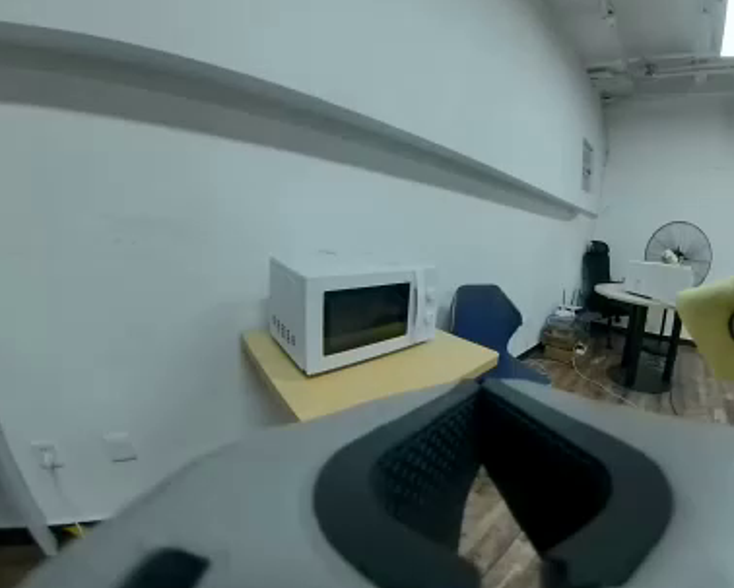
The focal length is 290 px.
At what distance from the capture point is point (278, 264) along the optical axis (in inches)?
34.72

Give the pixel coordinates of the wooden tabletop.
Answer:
(379, 373)

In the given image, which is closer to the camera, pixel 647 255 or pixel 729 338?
pixel 729 338

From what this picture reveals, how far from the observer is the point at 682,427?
4.8cm

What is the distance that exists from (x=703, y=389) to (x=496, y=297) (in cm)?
216.1

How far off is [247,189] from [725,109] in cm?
477.1

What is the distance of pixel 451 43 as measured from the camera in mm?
1021

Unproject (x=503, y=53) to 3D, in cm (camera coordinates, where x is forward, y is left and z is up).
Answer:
(121.6, -70.0, 140.5)

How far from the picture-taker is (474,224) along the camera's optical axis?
1.621 meters

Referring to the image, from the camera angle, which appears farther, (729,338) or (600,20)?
(600,20)

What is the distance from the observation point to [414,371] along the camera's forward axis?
814 millimetres

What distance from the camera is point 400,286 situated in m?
0.856

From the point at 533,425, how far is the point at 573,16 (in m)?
3.128

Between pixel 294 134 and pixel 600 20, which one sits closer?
pixel 294 134

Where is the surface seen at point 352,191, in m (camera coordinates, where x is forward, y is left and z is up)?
(1.167, 0.072, 0.410)

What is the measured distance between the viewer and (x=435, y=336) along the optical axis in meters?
1.042

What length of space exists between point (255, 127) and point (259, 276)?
49.8 centimetres

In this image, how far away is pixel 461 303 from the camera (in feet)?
4.842
